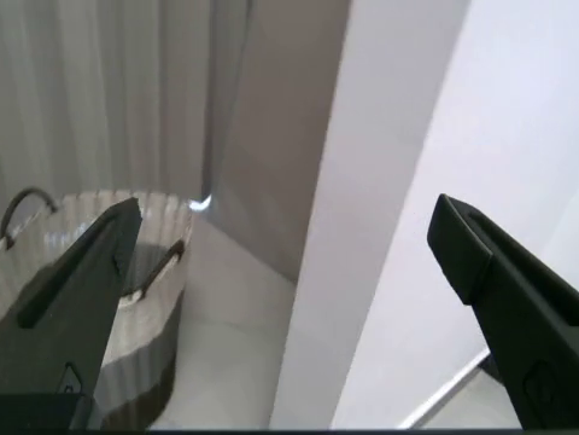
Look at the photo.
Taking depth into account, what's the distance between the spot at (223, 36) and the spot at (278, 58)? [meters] approximately 0.265 meters
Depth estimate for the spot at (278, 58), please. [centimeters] approximately 139.5 centimeters
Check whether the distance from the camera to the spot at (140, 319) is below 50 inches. yes
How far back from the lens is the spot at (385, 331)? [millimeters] approximately 529 millimeters
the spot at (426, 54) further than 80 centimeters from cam no
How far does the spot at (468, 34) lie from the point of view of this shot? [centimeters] approximately 32.9 centimeters
